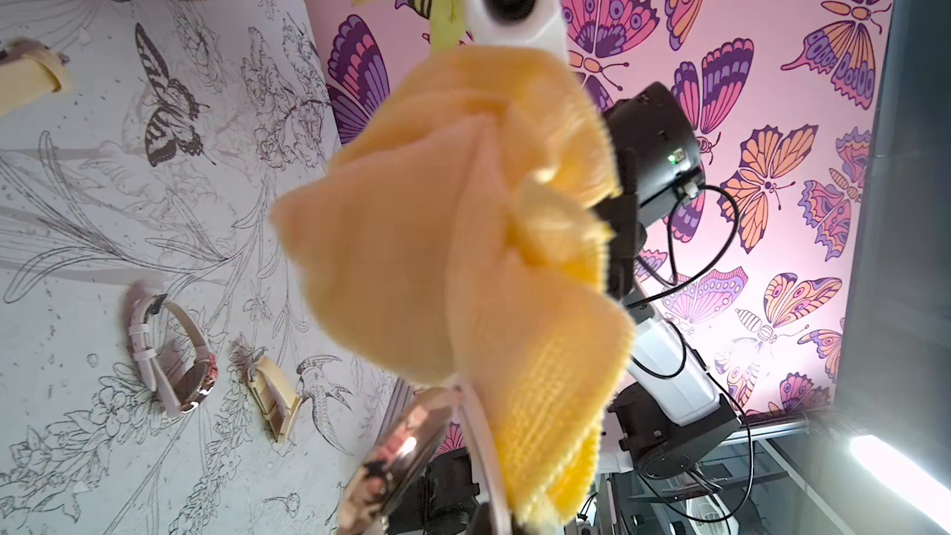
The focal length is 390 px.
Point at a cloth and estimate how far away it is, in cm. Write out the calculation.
Pixel: (445, 239)
Edge pixels: (371, 121), (619, 379)
Size in the image = √((619 - 371)² + (379 - 121)²) = 358 px
Real size ≈ 9.1 cm
Distance from the camera = focal length × real size / size in the image = 390 × 9.1 / 358 = 9.9 cm
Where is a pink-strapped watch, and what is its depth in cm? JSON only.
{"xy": [183, 394], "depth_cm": 24.4}
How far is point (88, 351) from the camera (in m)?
0.20
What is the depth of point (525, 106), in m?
0.11
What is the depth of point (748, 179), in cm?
70.7
